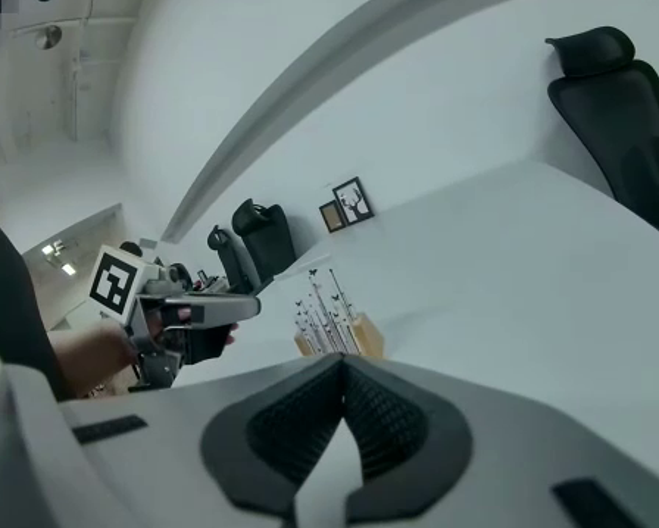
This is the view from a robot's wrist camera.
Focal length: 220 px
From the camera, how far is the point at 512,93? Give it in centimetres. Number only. 47.0
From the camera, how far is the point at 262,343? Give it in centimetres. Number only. 45.5
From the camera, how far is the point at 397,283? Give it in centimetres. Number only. 38.3
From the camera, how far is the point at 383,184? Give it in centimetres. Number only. 89.8
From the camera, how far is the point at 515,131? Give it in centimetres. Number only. 53.2
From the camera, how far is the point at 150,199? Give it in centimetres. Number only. 186.2
